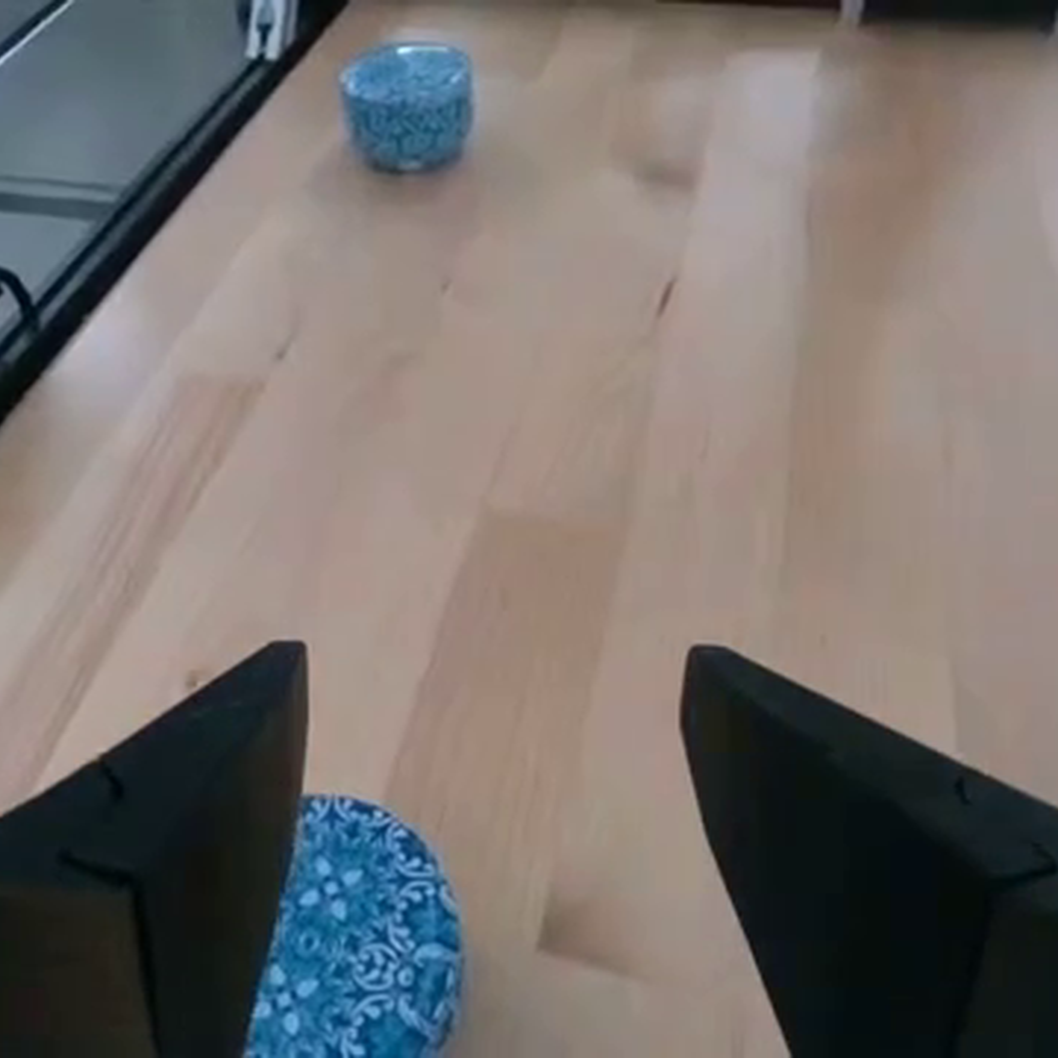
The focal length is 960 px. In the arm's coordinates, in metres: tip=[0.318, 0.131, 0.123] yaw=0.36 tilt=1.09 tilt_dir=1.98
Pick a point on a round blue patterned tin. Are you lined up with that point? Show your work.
Round blue patterned tin: pixel (404, 77)
Where the gripper would land, going straight down: (521, 1021)
Error right in the picture ~ -0.025 m
Error up in the picture ~ 0.385 m
Picture right, in the arm's axes = (cos(yaw), sin(yaw)) = (cos(0.36), sin(0.36)) = (0.936, 0.352)
Picture up, in the arm's axes = (-sin(yaw), cos(yaw)) = (-0.352, 0.936)
Move = error right * picture right + error up * picture up = -0.025 * (0.936, 0.352) + 0.385 * (-0.352, 0.936) = (-0.159, 0.352) m
Goal = tip + move = (0.318, 0.131) + (-0.159, 0.352) = (0.159, 0.483) m
Length of the move = sqrt((-0.159)**2 + 0.352**2) = 0.386 m
Lined up (within 0.02 m)? 0.386 >= 0.02, so no
